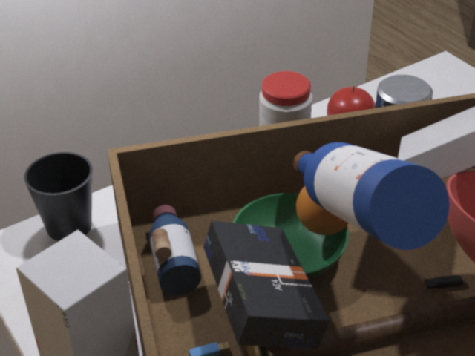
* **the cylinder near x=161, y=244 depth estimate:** 91 centimetres.
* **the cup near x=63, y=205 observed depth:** 97 centimetres.
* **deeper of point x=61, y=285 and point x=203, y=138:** Point x=203, y=138.
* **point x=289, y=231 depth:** 102 centimetres.
